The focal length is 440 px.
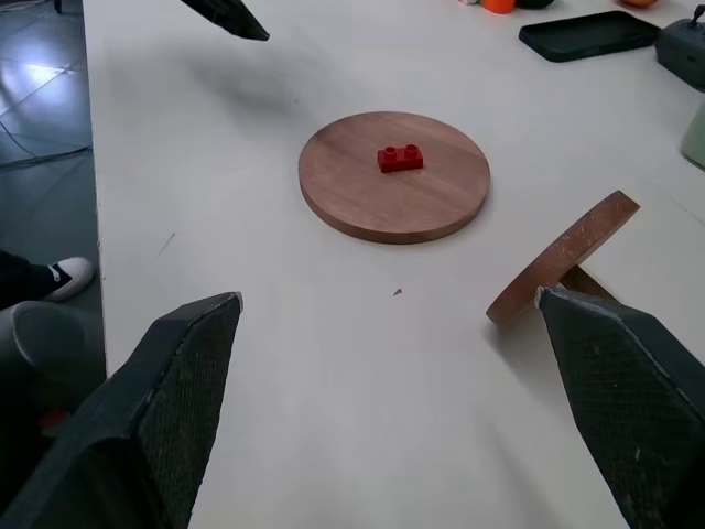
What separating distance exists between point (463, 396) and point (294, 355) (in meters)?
0.091

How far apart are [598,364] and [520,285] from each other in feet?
0.437

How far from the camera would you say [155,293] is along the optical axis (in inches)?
10.27

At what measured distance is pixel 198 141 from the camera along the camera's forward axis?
1.167 feet

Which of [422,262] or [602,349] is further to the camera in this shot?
[422,262]

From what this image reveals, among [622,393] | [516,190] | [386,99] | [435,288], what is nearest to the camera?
[622,393]

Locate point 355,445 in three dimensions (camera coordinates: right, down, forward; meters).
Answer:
(0.004, 0.086, 0.206)

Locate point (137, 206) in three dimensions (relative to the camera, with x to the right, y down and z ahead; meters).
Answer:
(-0.149, -0.041, 0.307)

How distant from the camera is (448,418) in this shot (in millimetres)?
215

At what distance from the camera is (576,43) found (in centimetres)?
47.4

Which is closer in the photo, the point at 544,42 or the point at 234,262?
the point at 234,262

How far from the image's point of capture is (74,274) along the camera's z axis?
1.195 meters

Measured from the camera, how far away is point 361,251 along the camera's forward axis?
284 millimetres

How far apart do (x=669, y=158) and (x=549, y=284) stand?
0.253m

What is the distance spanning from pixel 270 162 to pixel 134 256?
12.3 cm

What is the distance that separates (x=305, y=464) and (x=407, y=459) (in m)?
0.047

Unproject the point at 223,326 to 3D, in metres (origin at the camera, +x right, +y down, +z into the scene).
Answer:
(-0.026, 0.013, 0.089)

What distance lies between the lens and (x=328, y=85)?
0.413 metres

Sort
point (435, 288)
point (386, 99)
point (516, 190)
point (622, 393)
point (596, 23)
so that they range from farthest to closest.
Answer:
point (596, 23) > point (386, 99) > point (516, 190) > point (435, 288) > point (622, 393)

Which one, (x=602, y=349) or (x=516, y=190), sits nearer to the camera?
(x=602, y=349)

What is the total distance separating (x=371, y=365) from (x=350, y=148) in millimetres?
177

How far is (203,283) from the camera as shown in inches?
10.47

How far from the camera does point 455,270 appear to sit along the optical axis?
0.901 feet
